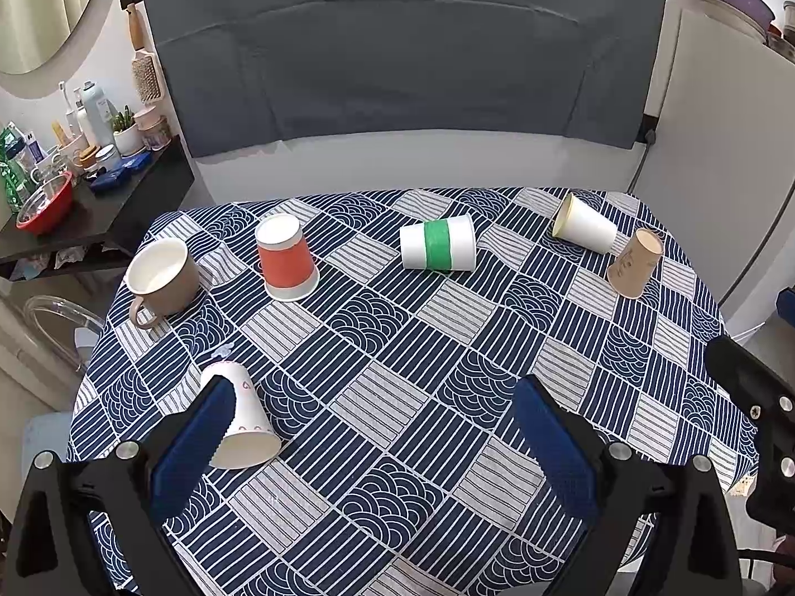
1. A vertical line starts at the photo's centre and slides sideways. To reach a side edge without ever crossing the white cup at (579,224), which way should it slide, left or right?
left
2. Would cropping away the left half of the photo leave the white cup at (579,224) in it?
yes
